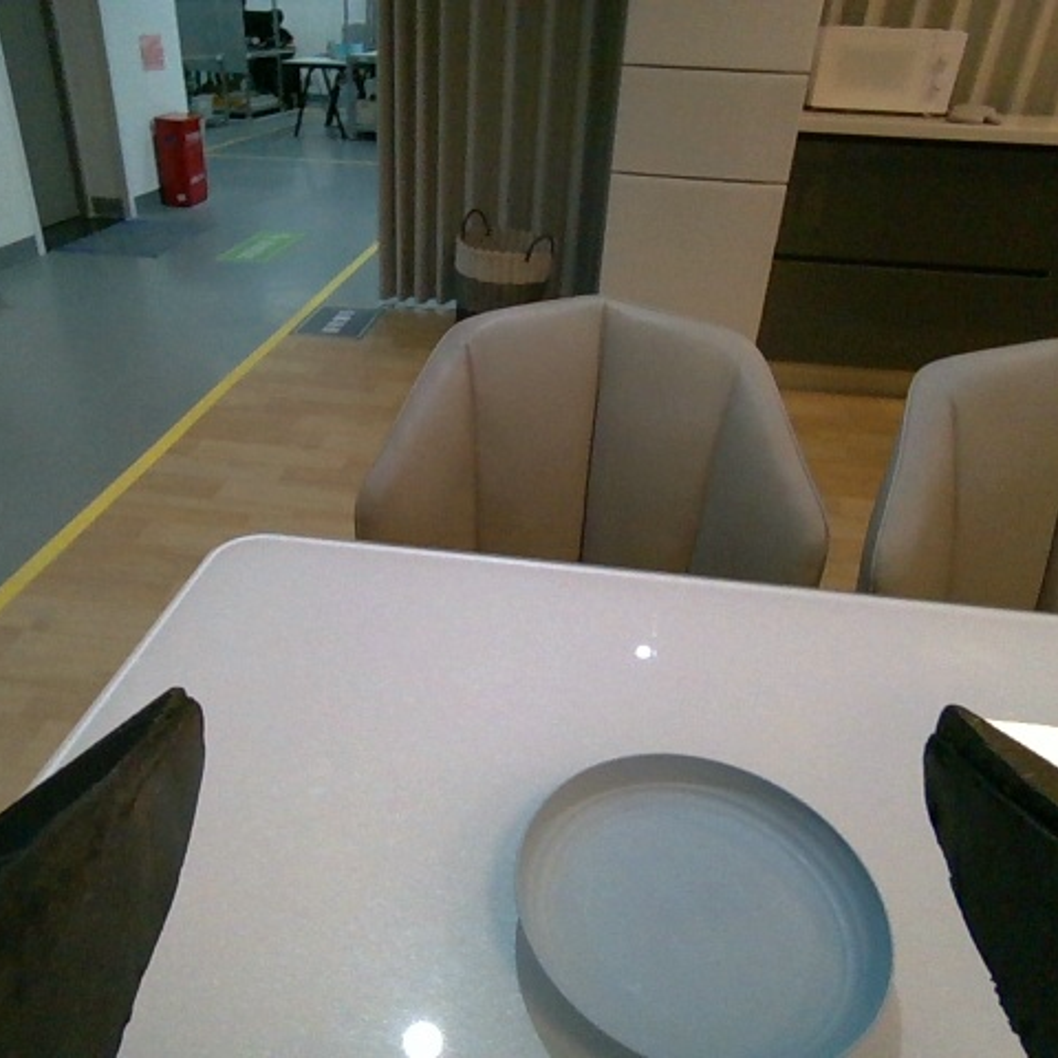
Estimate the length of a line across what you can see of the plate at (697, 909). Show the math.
Real size ≈ 19.4 cm
Edge pixels: (519, 905), (882, 905)
Size in pixels = 882 − 519 = 363 px
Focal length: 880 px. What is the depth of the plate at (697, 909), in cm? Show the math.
Depth = focal length × real size ÷ size in pixels = 880 × 19.4 ÷ 363 = 47.0 cm
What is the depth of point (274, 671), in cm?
68.5
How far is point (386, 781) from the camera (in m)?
0.58
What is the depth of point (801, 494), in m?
0.86
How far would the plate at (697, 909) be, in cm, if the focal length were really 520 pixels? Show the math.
Depth = focal length × real size ÷ size in pixels = 520 × 19.4 ÷ 363 = 27.8 cm
